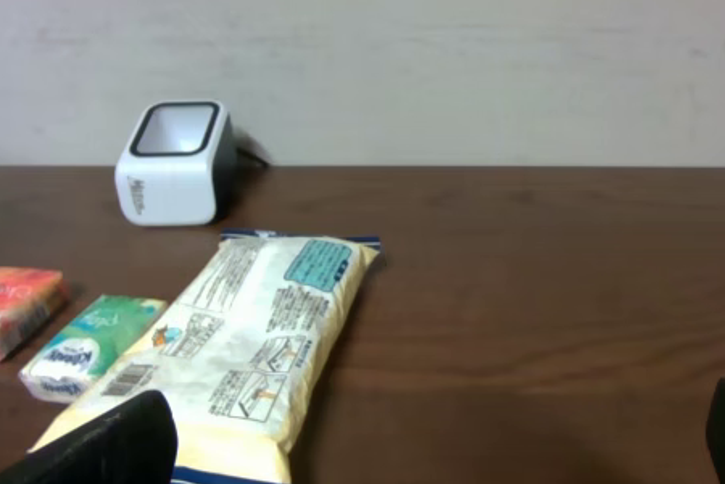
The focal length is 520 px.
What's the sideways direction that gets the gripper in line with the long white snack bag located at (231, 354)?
left
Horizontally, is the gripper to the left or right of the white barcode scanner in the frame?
right
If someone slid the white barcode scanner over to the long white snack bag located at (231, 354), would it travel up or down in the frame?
down
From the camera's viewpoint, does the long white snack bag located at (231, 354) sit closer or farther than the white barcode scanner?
closer
